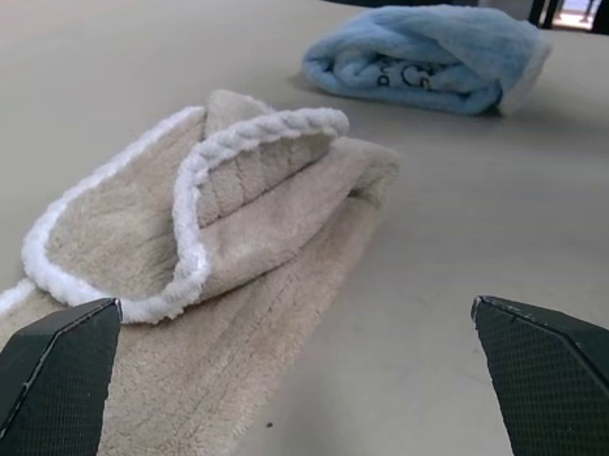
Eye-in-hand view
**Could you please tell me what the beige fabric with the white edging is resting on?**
A pale, flat tabletop-like surface

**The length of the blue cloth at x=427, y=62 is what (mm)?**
147 mm

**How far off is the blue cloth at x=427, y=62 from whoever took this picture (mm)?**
346 mm

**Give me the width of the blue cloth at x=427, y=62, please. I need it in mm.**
67 mm

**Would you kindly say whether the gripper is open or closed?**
The gripper is open.

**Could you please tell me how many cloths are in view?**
There are two cloths in view.

